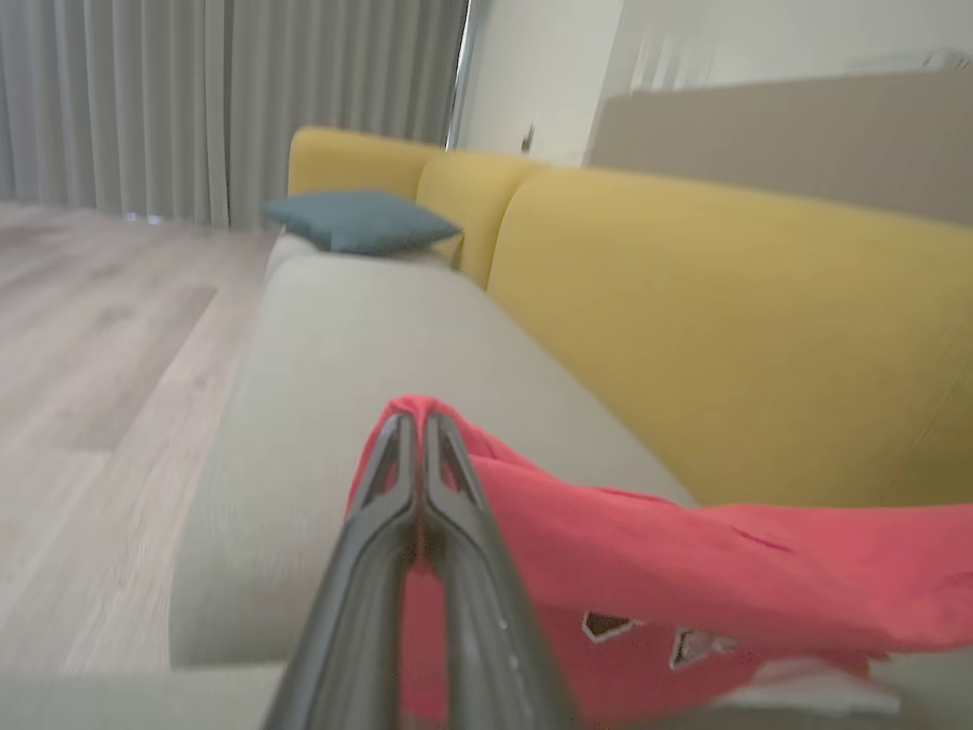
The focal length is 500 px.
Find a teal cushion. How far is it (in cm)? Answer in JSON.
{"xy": [360, 220], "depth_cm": 145.0}
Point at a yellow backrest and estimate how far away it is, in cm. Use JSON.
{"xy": [761, 335], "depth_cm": 55.9}
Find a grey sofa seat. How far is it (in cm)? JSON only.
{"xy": [356, 335], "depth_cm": 79.7}
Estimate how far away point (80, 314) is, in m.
1.62
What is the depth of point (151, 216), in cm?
316.8
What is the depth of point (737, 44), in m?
1.35
